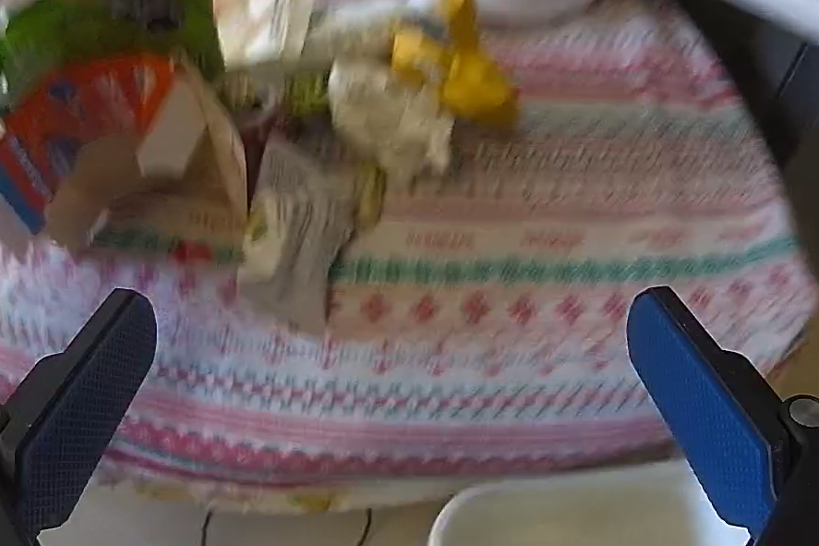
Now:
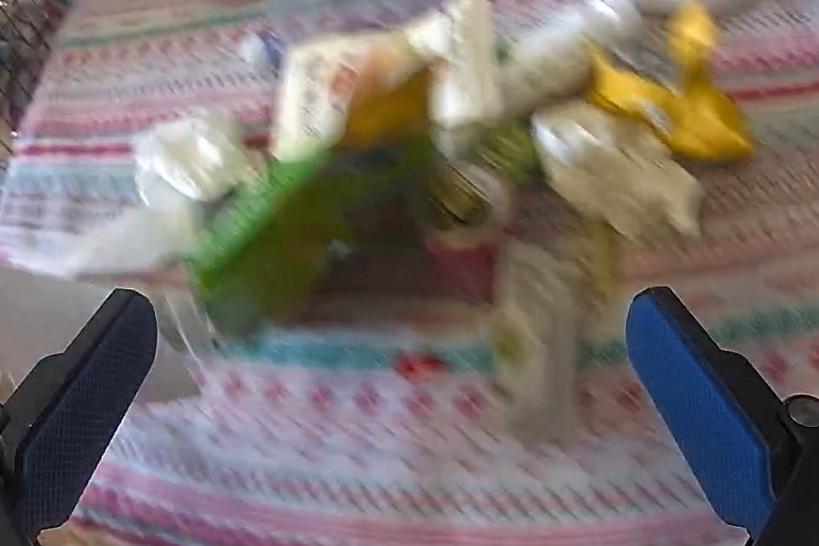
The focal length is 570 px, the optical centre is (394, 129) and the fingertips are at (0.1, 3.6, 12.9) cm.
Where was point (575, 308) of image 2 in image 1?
[332, 219]
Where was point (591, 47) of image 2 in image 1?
[396, 20]
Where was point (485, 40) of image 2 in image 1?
[306, 2]
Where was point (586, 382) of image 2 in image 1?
[338, 291]
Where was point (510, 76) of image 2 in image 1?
[318, 33]
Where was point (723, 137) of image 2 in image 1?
[480, 91]
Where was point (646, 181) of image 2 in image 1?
[413, 126]
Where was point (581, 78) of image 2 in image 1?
[380, 44]
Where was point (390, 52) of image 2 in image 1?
[230, 6]
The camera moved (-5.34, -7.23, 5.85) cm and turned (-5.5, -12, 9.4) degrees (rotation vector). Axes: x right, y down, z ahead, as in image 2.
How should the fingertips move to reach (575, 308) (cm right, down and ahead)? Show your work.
Match in image 1: (332, 219)
Lens distortion: too large to triangulate
Estimated depth ≈ 27.3 cm
Right of the camera ≈ 9.4 cm
Down from the camera ≈ 9.2 cm
From the fingertips = (right, down, depth) − fingertips = (9.4, 9.2, 27.3) − (0.1, 3.6, 12.9) = (9.3, 5.6, 14.4) cm
If I closed now, would that point be between the fingertips? no
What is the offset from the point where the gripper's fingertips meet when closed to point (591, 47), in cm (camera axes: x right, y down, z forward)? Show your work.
Match in image 1: (396, 20)
Lens distortion: too large to triangulate
Estimated depth ≈ 34.9 cm
Right of the camera ≈ 12.7 cm
Down from the camera ≈ -5.3 cm
From the fingertips = (right, down, depth) − fingertips = (12.7, -5.3, 34.9) − (0.1, 3.6, 12.9) = (12.6, -8.9, 22.0) cm
If I closed now, would that point be between the fingertips? no
